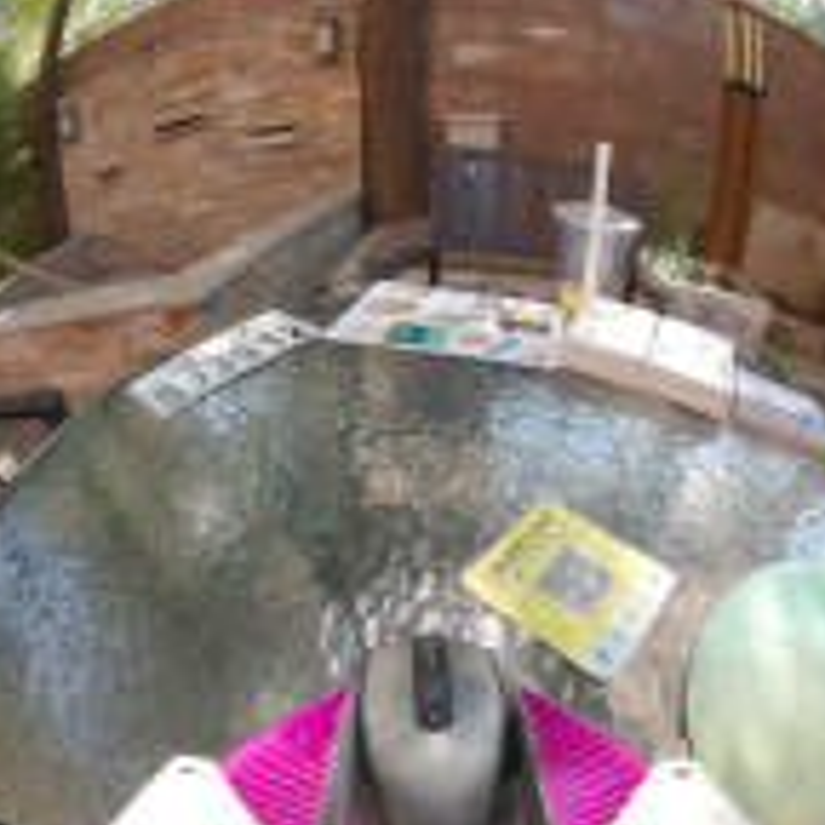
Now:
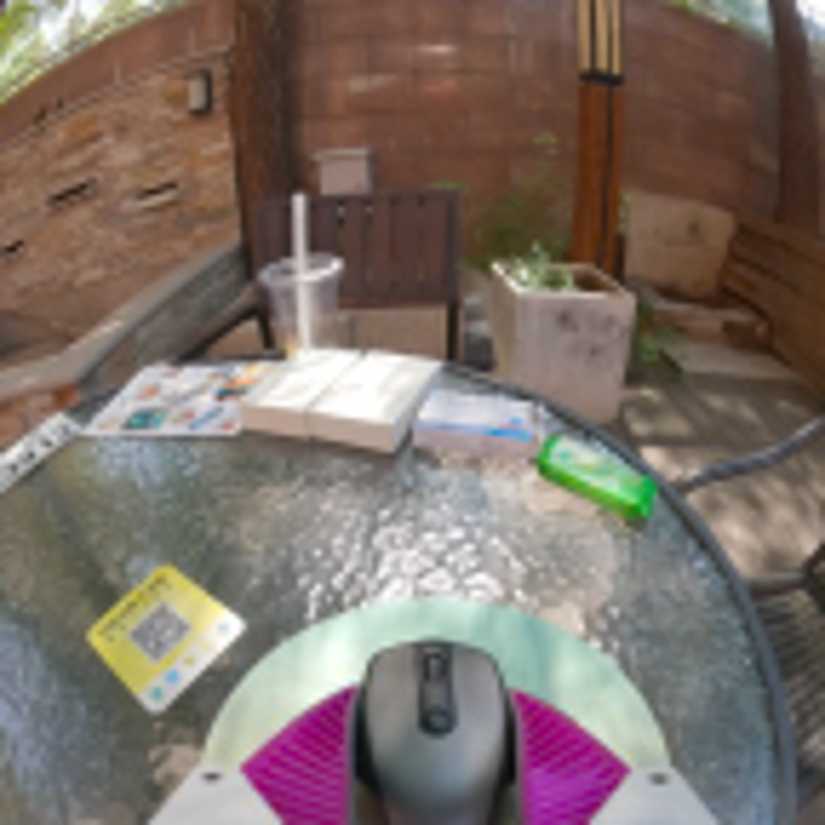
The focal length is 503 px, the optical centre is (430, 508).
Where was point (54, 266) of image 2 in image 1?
[155, 195]
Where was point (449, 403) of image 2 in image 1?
[755, 383]
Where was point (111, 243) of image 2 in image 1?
[221, 178]
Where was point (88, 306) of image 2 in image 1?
[190, 238]
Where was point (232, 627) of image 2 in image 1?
[662, 578]
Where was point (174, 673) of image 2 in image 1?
[611, 627]
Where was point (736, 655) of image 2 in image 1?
out of view
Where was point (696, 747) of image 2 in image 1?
out of view
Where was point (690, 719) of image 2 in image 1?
out of view
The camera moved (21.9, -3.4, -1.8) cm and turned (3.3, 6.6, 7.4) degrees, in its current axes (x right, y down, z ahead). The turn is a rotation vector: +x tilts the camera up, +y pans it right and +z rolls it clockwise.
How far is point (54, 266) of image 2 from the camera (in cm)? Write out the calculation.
Match in image 1: (155, 195)
Lens distortion: too large to triangulate
Depth by eye ~ 258.0 cm
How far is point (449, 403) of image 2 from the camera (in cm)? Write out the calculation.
Match in image 1: (755, 383)
Lens distortion: too large to triangulate
Depth by eye ~ 42.9 cm
